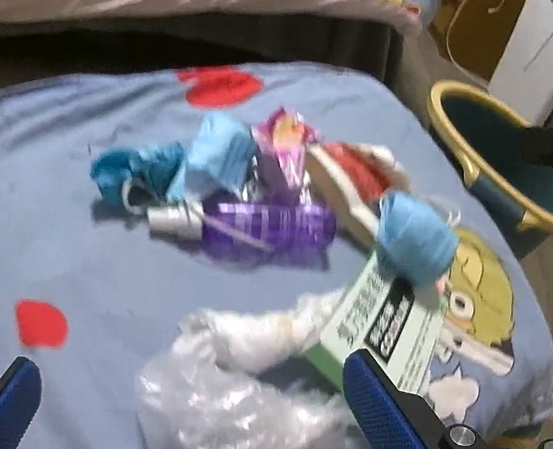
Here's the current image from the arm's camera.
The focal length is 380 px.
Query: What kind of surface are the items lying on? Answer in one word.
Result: Cloth
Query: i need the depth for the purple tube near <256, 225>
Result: Approximately 25.8 cm
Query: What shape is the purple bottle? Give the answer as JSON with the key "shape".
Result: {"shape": "cylindrical"}
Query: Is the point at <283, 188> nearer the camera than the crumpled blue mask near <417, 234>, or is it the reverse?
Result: The crumpled blue mask near <417, 234>
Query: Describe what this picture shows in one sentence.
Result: A purple bottle, a green and white box, crumpled blue items, colourful wrappers and white crumpled plastic lie on a blue printed cloth, with dark gripper tips at the bottom edge.
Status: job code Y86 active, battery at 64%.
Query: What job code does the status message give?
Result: The job code is Y86.
